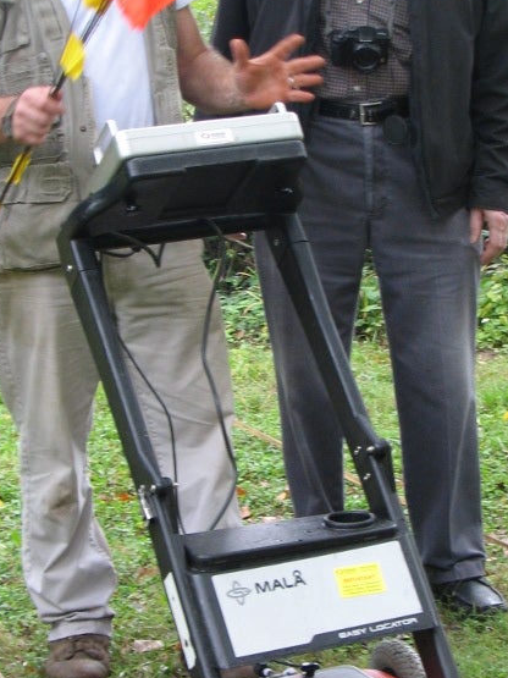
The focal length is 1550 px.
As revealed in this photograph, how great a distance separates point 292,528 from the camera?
3.21 meters

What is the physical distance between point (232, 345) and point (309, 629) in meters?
5.21

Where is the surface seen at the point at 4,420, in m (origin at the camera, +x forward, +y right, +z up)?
(6.65, -1.07, -0.35)

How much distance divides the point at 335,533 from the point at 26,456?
3.57 ft

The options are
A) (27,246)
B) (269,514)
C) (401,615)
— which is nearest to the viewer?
(401,615)

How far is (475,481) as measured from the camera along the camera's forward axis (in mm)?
4301

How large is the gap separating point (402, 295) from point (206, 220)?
0.90 meters

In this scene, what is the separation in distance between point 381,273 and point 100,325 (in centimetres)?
110

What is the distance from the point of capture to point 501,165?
4.06 meters

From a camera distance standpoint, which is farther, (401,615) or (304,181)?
(304,181)

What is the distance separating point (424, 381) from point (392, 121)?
71 centimetres

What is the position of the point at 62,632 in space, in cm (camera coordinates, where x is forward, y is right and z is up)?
(396, -49, -75)

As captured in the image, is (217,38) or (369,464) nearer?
(369,464)

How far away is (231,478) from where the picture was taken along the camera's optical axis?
380cm

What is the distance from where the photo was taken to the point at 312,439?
4.16 meters

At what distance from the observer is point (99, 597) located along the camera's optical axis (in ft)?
13.2

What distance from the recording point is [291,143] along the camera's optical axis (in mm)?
3176

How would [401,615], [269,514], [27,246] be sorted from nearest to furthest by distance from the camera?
[401,615] < [27,246] < [269,514]

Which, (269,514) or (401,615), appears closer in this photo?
(401,615)

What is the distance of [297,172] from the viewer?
10.8 feet

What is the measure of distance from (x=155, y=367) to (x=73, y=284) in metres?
0.47

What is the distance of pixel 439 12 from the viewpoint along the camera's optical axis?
12.9ft

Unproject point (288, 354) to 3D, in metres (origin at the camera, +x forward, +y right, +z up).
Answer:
(4.14, 0.09, -0.04)
